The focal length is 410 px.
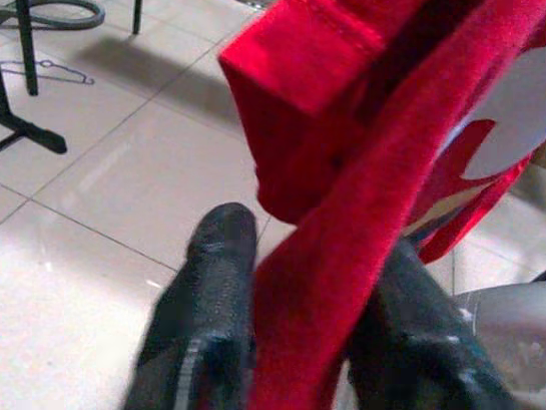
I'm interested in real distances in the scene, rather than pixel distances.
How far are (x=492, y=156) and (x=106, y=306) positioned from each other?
85.5cm

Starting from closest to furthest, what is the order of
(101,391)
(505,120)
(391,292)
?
(391,292), (505,120), (101,391)

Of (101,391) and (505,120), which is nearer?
(505,120)

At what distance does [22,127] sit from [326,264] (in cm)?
126.4

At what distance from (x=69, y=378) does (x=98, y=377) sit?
0.051 metres

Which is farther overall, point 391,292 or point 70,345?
point 70,345

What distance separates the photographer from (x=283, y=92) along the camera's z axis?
93 mm

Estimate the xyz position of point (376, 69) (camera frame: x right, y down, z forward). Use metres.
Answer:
(0.023, -0.030, 0.089)

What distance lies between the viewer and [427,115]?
0.229 ft

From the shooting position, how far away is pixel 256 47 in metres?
0.090

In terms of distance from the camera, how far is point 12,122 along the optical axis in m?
1.096

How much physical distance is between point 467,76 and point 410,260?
0.107 feet

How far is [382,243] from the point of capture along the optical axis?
65 millimetres

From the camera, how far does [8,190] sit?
97.3 cm

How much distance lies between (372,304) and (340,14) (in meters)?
0.060

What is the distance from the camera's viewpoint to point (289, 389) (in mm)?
73

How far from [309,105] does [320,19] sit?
0.061 ft

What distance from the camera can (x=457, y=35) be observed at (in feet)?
0.237

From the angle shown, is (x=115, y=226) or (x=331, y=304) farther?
(x=115, y=226)

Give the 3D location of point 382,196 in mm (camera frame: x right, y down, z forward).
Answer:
(17, -1, 66)

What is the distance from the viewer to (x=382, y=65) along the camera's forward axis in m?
0.089

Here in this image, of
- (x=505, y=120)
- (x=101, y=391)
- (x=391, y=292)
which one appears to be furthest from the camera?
(x=101, y=391)

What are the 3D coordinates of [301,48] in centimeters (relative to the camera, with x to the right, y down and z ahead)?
(0.6, -3.5, 8.9)
